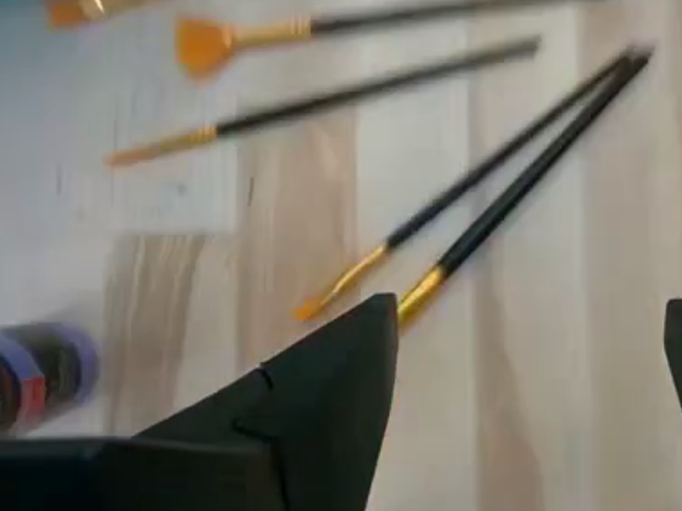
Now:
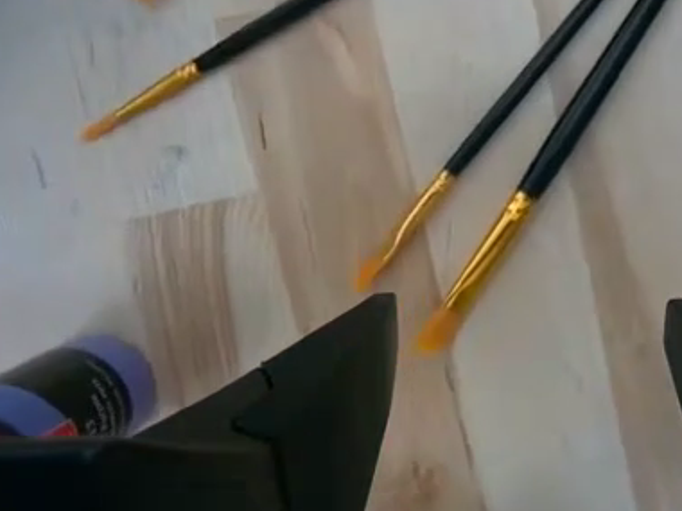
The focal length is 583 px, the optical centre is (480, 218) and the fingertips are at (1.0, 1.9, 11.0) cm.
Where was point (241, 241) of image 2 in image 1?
[209, 268]
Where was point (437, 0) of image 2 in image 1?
[402, 126]
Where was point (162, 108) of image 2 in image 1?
[177, 155]
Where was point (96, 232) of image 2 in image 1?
[90, 237]
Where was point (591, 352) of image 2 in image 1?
[465, 411]
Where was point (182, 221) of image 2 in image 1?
[165, 243]
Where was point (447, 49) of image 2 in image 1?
[401, 160]
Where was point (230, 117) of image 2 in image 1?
[229, 173]
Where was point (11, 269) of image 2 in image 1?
[2, 253]
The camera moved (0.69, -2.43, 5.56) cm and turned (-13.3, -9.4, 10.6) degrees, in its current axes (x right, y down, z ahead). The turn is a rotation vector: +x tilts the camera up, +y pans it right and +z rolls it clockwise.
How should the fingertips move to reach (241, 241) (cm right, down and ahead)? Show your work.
Same point in image 1: (209, 268)
Lens distortion: small
With the camera's turn undone = (209, 268) rotated by (13.3, 9.4, -10.6) degrees = (319, 171)
Parallax in x = 319 − 241 = 78 px
Pixels from centre = 319 − 480 = -161 px
Depth = (focal length × move right − pixels from centre × move ahead) ÷ parallax = (583 × 0.69 − (-161) × 5.56) ÷ 78 = (402.27 − (-895.16)) ÷ 78 = 1297.43 ÷ 78 = 16.6 cm
Right of the camera = (x − centre x) × depth ÷ focal length = (241 − 480) × 16.6 ÷ 583 = -6.8 cm
Down from the camera = (y − centre y) × depth ÷ focal length = (241 − 218) × 16.6 ÷ 583 = 0.7 cm
From the fingertips = (right, down, depth) − fingertips = (-6.8, 0.7, 16.6) − (1.0, 1.9, 11.0) = (-7.8, -1.2, 5.6) cm
Would closing now pinch that exact spot? no
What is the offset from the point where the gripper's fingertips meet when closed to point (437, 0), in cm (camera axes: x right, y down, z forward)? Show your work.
Same point in image 1: (402, 126)
Lens distortion: small
With the camera's turn undone = (402, 126) rotated by (13.3, 9.4, -10.6) degrees = (467, -10)
Parallax in x = 467 − 437 = 30 px
Pixels from centre = 467 − 480 = -13 px
Depth = (focal length × move right − pixels from centre × move ahead) ÷ parallax = (583 × 0.69 − (-13) × 5.56) ÷ 30 = (402.27 − (-72.28)) ÷ 30 = 474.55 ÷ 30 = 15.8 cm
Right of the camera = (x − centre x) × depth ÷ focal length = (437 − 480) × 15.8 ÷ 583 = -1.2 cm
Down from the camera = (y − centre y) × depth ÷ focal length = (0 − 218) × 15.8 ÷ 583 = -5.9 cm
From the fingertips = (right, down, depth) − fingertips = (-1.2, -5.9, 15.8) − (1.0, 1.9, 11.0) = (-2.2, -7.8, 4.8) cm
Would closing now pinch that exact spot? no
